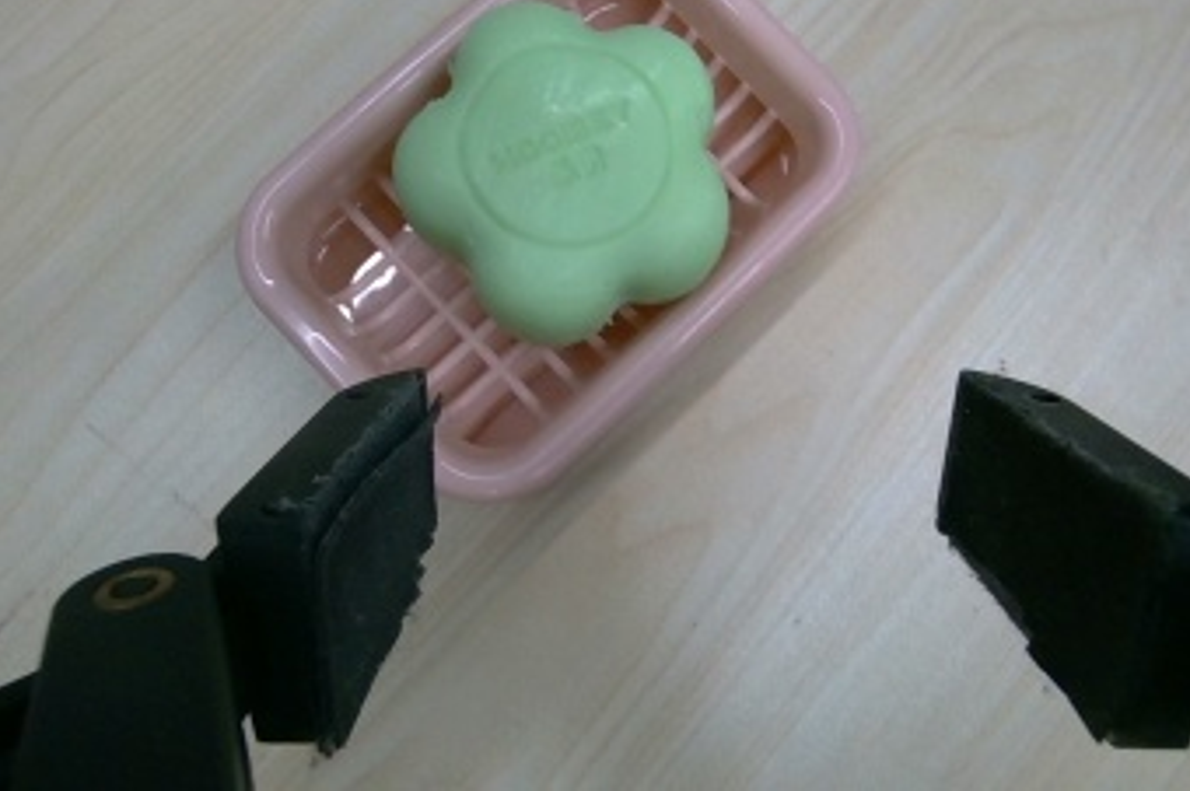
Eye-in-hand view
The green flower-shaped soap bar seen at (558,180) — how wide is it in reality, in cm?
About 5.8 centimeters
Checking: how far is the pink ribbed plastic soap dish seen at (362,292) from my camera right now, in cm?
About 16.7 centimeters
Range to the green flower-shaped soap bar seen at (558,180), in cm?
About 13.6 centimeters
